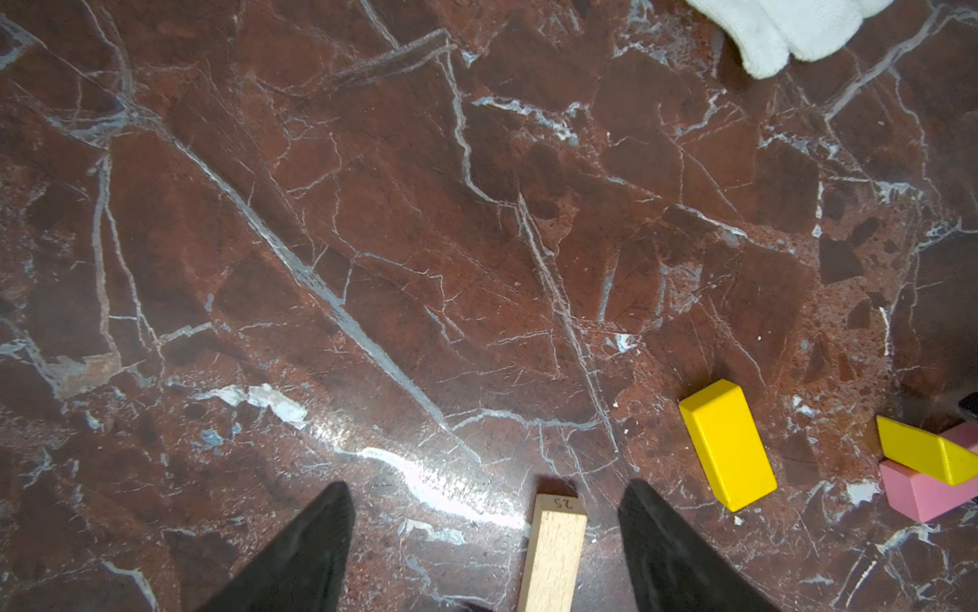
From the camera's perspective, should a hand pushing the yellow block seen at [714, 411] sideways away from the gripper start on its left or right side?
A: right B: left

B: left

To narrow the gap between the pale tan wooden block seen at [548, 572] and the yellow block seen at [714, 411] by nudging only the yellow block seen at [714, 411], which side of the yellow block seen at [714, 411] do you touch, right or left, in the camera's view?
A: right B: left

A: right

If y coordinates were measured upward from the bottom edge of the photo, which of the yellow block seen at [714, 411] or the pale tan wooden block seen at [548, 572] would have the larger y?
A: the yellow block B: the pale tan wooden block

A: the yellow block

